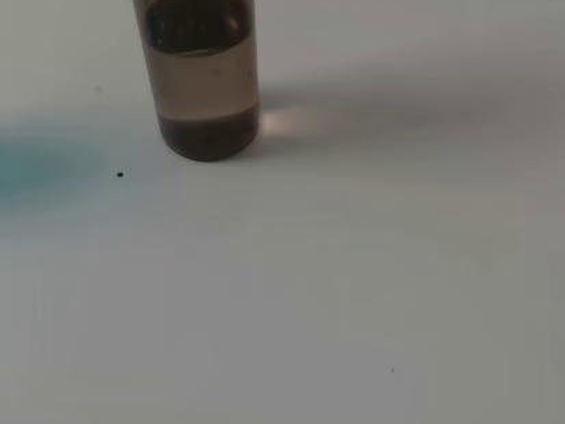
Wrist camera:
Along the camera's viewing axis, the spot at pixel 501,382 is 39.3 cm out.
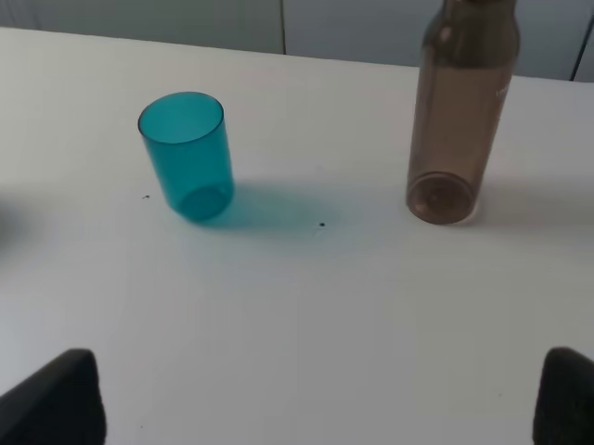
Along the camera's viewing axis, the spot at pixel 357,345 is 40.9 cm out.
